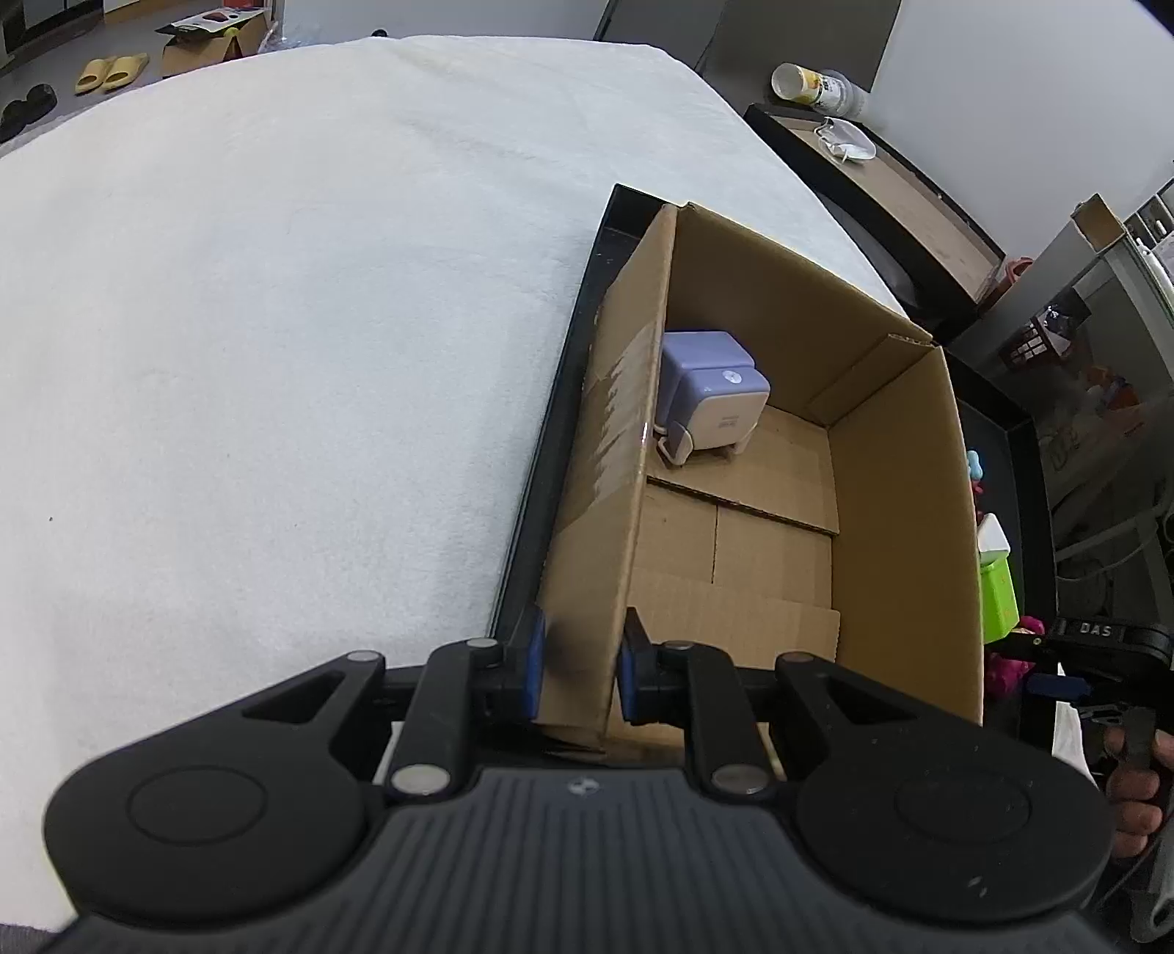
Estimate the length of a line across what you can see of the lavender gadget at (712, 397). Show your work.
Actual size: about 5.5 cm
Endpoints: (708, 450), (719, 331)
Size in the image = sqrt((719 - 708)^2 + (450 - 331)^2) = 120 px
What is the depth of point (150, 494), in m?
0.179
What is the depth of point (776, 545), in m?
0.252
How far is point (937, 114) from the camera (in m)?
0.605
